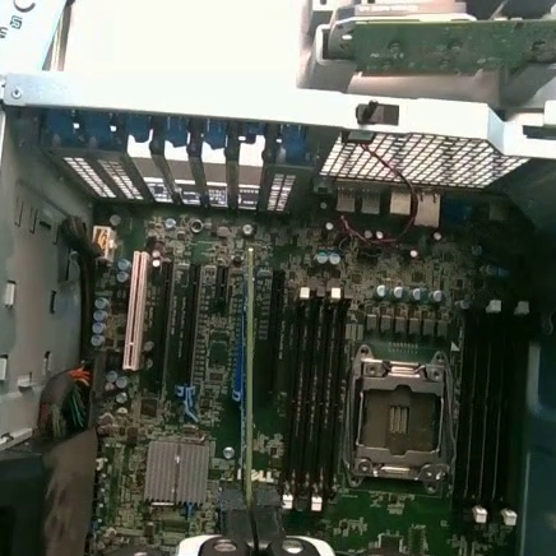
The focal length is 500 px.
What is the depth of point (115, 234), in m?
0.379
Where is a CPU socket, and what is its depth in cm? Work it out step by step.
Location: (399, 402)
Edge pixels: (395, 479), (406, 362)
Size in the image = sqrt((406 - 395)**2 + (479 - 362)**2) = 118 px
True size ~ 8.4 cm
Distance from the camera = focal length * true size / size in the image = 500 * 8.4 / 118 = 35.6 cm
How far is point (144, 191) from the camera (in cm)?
34.7
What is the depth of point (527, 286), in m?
0.367
